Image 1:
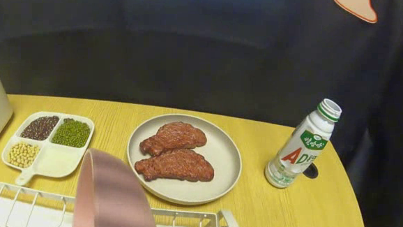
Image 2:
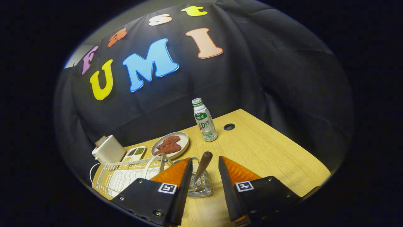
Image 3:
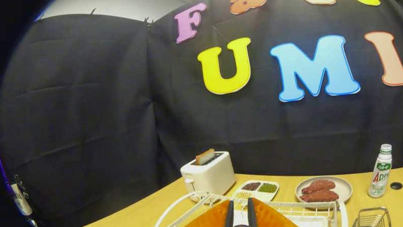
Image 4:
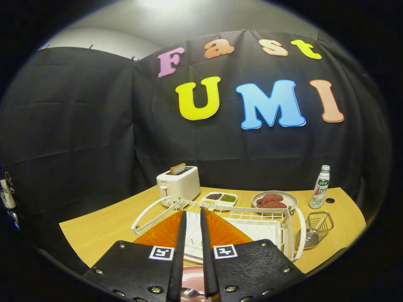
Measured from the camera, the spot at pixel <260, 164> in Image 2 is 209 millimeters away.
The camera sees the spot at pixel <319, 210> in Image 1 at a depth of 359 millimeters.
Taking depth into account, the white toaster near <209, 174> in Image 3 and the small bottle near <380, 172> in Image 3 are 541 millimeters apart.
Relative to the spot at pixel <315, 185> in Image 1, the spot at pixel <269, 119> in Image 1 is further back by 185 millimeters.
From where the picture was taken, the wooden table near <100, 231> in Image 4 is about 306 millimeters away.
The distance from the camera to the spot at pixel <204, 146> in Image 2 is 380 millimeters.
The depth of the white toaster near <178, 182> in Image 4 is 504 millimeters.
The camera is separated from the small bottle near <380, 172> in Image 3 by 220 millimeters.
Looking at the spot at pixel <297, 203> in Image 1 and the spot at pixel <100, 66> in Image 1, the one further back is the spot at pixel <100, 66> in Image 1.
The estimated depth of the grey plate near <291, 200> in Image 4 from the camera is 456 millimeters.
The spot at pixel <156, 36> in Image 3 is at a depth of 1133 millimeters.
